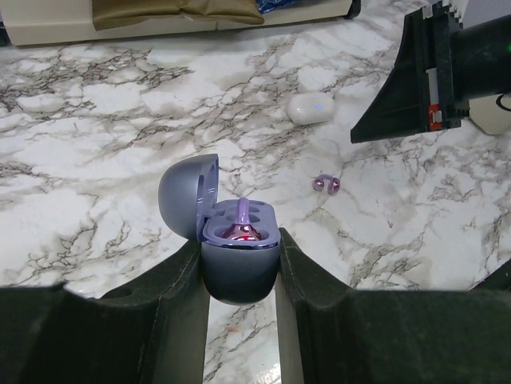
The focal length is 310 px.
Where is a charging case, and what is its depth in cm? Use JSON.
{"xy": [240, 270], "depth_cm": 9.4}
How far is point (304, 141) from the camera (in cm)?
38.7
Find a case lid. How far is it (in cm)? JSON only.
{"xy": [188, 184], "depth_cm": 12.5}
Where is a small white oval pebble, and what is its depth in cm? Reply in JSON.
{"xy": [306, 108], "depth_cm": 37.7}
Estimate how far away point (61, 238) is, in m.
0.27
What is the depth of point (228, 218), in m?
0.13
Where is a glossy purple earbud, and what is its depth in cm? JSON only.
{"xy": [242, 231], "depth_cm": 11.9}
